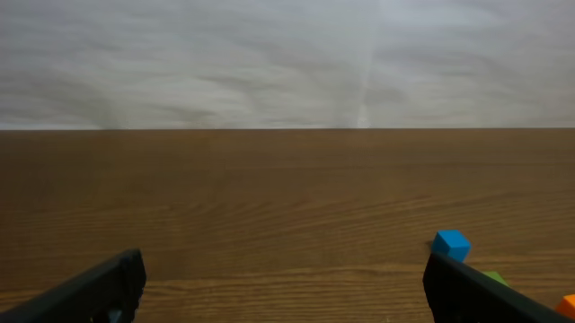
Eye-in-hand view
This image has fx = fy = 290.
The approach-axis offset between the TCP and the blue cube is 18.6 centimeters.
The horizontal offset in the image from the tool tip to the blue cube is 17.8 centimeters to the right.
